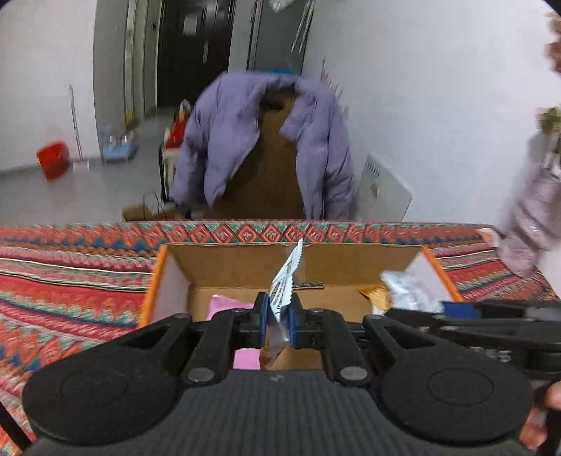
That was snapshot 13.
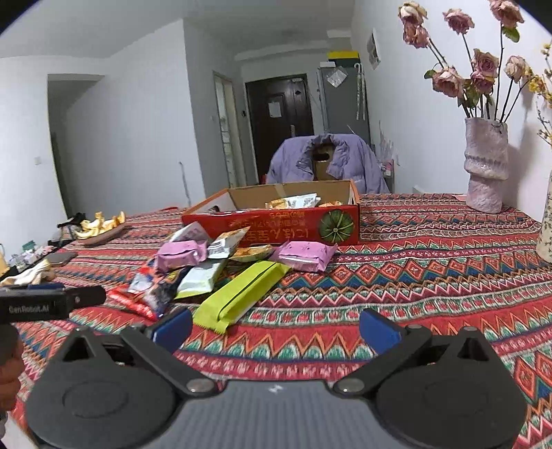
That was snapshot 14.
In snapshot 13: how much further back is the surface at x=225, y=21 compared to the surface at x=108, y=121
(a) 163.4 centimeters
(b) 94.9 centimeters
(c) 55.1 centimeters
b
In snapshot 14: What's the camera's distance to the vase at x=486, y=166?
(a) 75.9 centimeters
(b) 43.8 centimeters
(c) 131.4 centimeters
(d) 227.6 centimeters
b
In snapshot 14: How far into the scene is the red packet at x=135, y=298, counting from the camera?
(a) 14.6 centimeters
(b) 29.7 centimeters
b
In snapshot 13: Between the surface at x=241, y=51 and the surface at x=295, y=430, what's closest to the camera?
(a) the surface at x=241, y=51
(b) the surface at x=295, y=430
b
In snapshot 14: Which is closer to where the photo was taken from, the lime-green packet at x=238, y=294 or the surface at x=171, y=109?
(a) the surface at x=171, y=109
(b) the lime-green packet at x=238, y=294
b
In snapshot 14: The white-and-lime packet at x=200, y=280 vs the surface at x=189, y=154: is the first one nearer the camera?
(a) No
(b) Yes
b
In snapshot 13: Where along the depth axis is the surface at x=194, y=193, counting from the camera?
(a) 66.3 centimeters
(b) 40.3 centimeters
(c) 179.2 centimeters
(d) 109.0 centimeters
d
